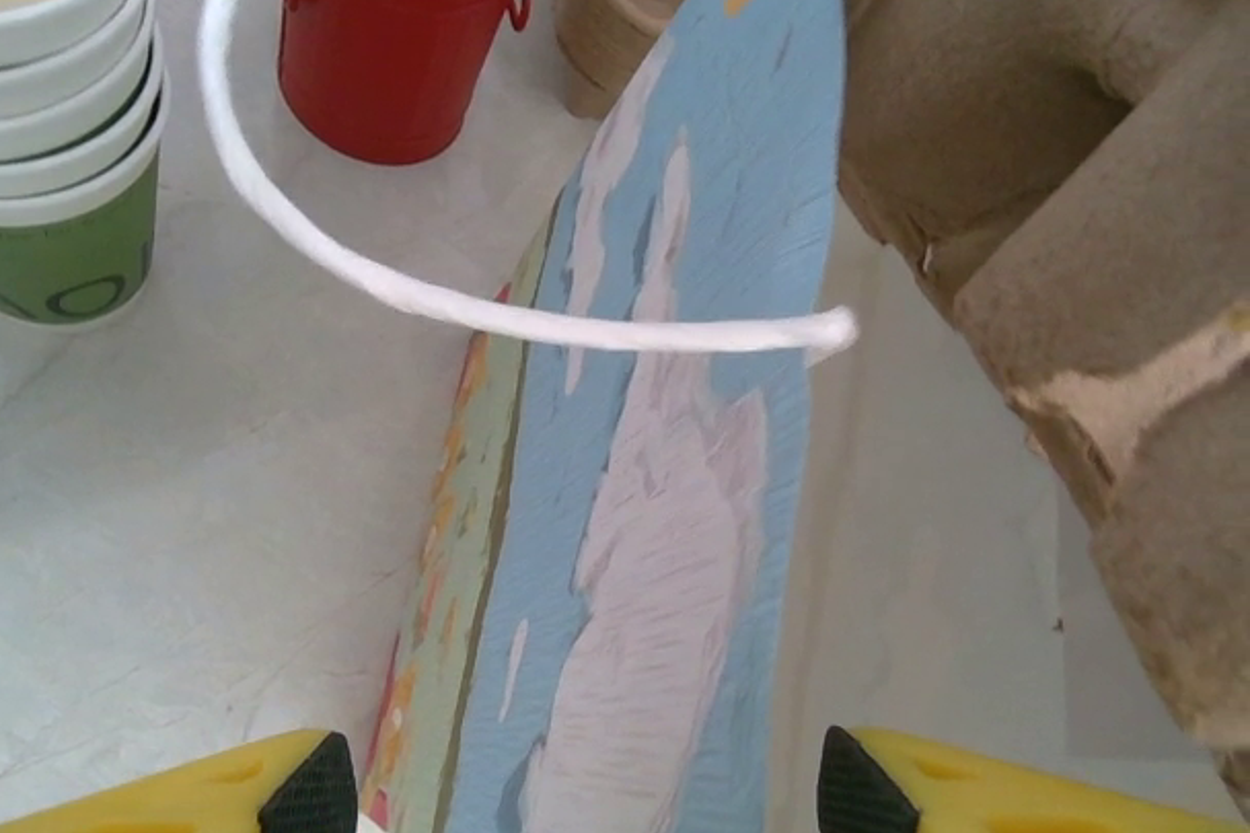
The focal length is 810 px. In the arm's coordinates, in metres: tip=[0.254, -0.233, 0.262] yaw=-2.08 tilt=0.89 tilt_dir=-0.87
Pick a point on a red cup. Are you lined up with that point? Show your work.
Red cup: pixel (393, 52)
Going straight down, the gripper lands at: (325, 770)
Offset right in the picture: about -0.012 m (measured parallel to the ground, though from here the point appears right of the landing spot)
Offset up in the picture: about 0.270 m
Picture right, in the arm's axes = (cos(yaw), sin(yaw)) = (cos(-2.08), sin(-2.08)) = (-0.487, -0.873)
Picture up, in the arm's axes = (-sin(yaw), cos(yaw)) = (0.873, -0.487)
Move = offset right * picture right + offset up * picture up = -0.012 * (-0.487, -0.873) + 0.270 * (0.873, -0.487) = (0.242, -0.121) m
Goal = tip + move = (0.254, -0.233) + (0.242, -0.121) = (0.496, -0.354) m
Length of the move = sqrt(0.242^2 + (-0.121)^2) = 0.271 m
Lined up (within 0.02 m)? 0.271 >= 0.02, so no
